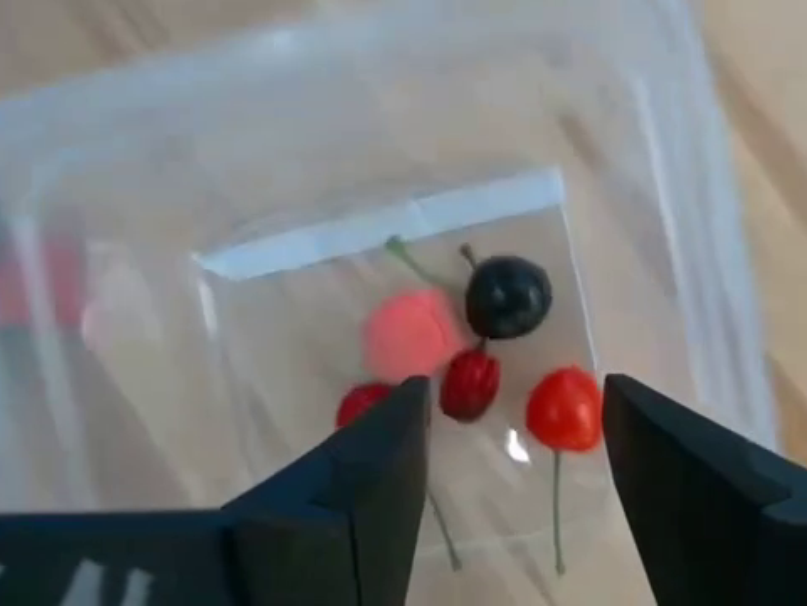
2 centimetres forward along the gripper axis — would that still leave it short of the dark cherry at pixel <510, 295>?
Yes.

